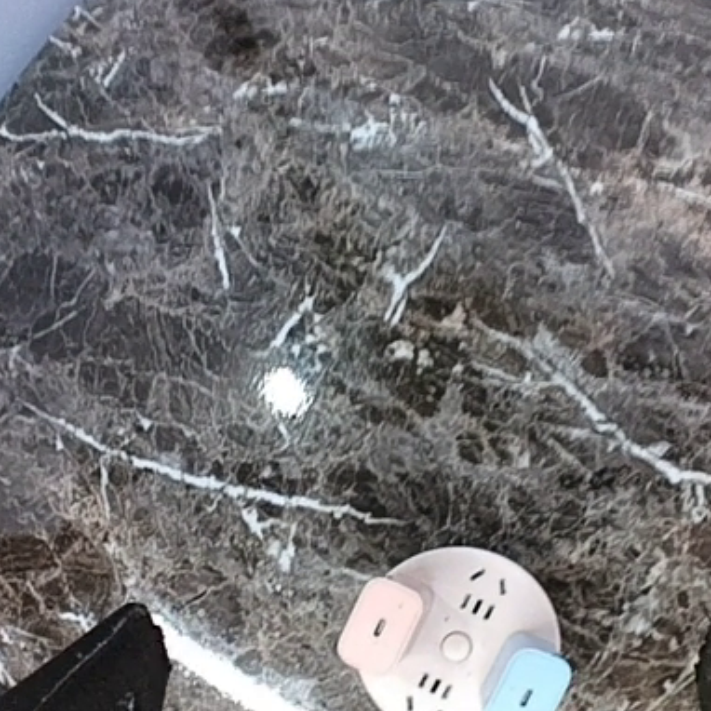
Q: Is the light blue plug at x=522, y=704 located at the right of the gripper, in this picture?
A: yes
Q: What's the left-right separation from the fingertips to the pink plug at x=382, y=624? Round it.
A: 2 centimetres to the left
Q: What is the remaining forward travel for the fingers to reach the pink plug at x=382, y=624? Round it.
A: 11 centimetres
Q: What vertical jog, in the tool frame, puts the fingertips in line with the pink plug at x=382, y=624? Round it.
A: 13 centimetres down
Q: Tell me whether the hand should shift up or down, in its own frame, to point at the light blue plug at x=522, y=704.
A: down
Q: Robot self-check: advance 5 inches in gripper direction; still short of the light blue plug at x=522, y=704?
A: no
